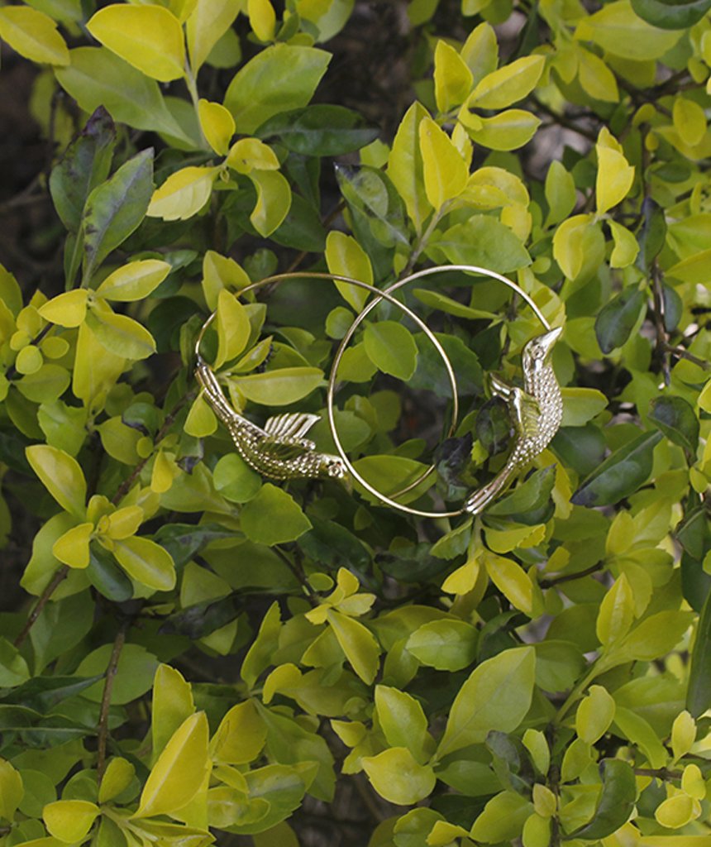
(1) How far back from the lens is the brown twig at (107,698)?
a. 314 mm
b. 165 mm
Solution: a.
(2) Find the depth of the thin metal hoop at (369,307).
a. 325 mm
b. 156 mm
Solution: a.
(3) Give me the depth of the green leaf at (117,92).
a. 329 mm
b. 596 mm
Solution: a.
(4) At what distance from the camera does the pair of earrings appear?
a. 207 mm
b. 334 mm
Solution: b.
(5) Guess how far the flying bird charm at (527,415) is from the lens.
a. 320 mm
b. 873 mm
c. 528 mm
Solution: a.
(6) What distance separates pixel (261,78) from the camera?
a. 2151 mm
b. 1145 mm
c. 324 mm
d. 609 mm
Solution: c.
(7) Could you work out the distance between the thin metal hoop at (369,307) and pixel (526,514)?
a. 59 mm
b. 35 mm
Solution: a.
